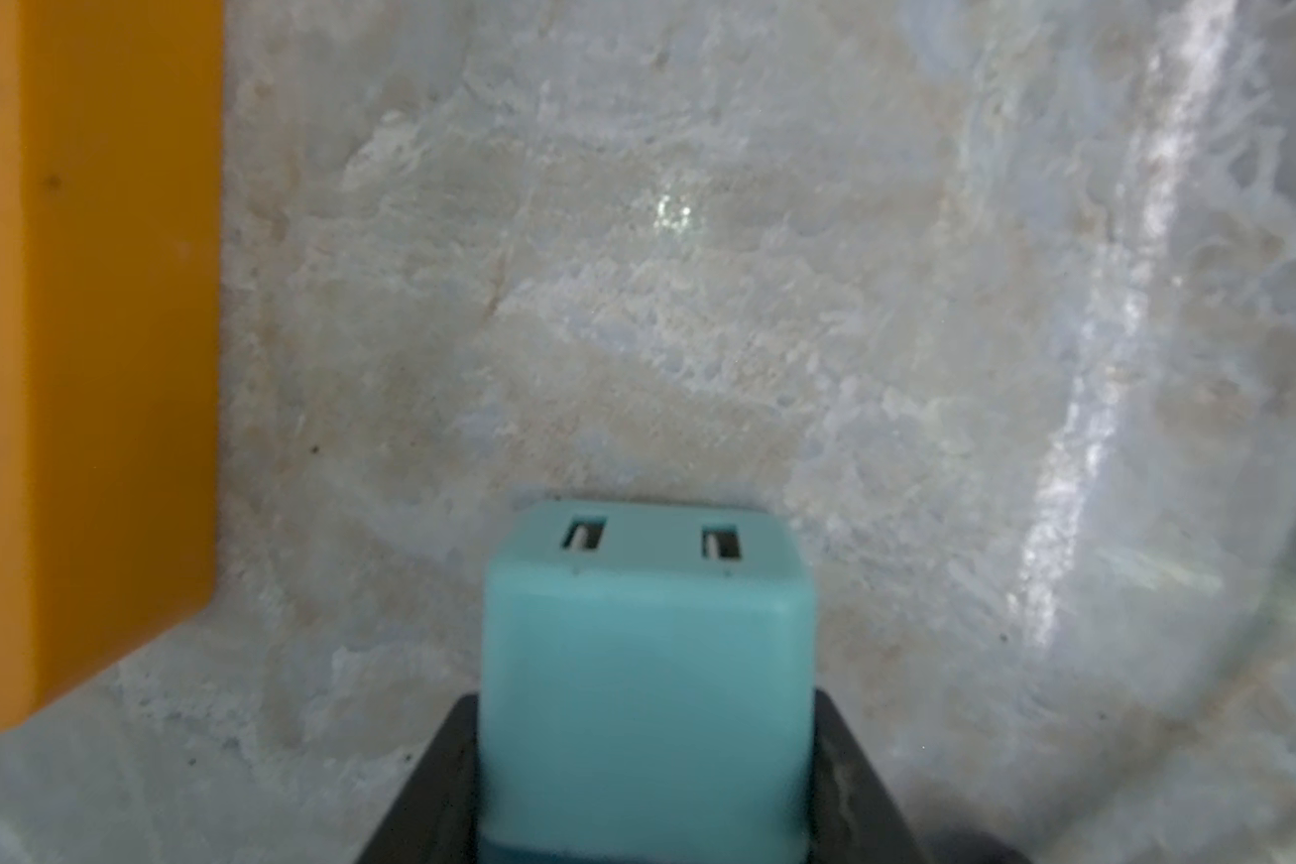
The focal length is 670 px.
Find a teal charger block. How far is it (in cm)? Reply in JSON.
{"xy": [646, 700], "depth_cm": 7.8}
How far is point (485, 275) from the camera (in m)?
0.101
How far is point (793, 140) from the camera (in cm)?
9.1
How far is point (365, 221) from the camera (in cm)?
10.3
